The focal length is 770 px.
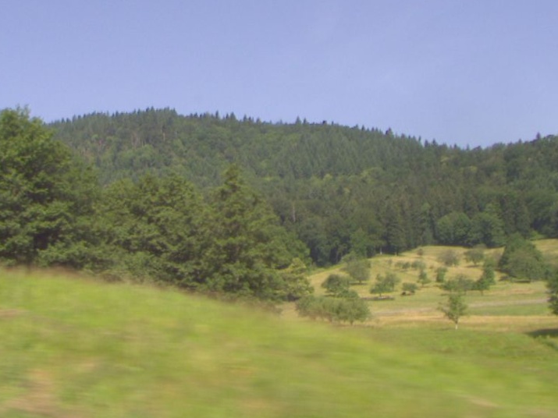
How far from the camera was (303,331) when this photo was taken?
30.3ft

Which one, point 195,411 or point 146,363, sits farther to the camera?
point 146,363

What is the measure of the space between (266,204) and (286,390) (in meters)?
54.2

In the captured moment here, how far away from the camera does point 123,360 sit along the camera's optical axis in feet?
21.6

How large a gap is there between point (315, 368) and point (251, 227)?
2000 inches

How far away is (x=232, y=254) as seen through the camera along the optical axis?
61.2m

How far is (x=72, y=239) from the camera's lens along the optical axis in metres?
49.9

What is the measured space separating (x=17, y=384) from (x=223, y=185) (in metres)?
53.8

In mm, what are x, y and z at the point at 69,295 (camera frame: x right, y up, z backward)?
(-2664, -1050, -9473)

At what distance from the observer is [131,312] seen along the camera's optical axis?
8699mm

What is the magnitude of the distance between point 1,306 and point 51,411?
157 inches

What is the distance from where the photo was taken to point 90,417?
18.1ft

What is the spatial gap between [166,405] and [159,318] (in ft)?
9.28

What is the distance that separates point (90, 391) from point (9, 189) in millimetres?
45804

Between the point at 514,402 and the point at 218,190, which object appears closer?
the point at 514,402

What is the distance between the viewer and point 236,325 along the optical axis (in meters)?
8.34

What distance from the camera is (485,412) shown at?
6194mm

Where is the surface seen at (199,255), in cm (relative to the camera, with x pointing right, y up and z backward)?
(-673, -367, -6454)

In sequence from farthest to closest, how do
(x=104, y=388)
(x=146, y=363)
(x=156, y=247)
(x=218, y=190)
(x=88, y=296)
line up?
(x=156, y=247) > (x=218, y=190) > (x=88, y=296) > (x=146, y=363) > (x=104, y=388)

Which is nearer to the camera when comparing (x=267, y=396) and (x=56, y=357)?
(x=267, y=396)

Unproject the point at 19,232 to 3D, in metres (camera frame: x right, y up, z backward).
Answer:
(-16.33, -1.23, -46.67)

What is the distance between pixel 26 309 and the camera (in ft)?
28.3

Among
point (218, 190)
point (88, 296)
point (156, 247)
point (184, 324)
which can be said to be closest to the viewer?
point (184, 324)
